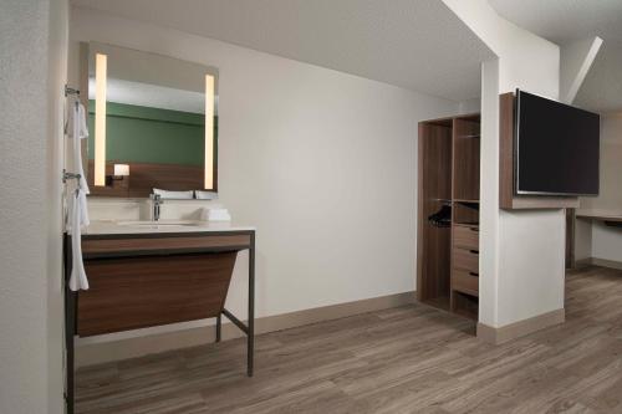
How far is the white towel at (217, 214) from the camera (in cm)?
239.7
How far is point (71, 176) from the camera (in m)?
1.483
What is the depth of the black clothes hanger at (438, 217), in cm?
368.8
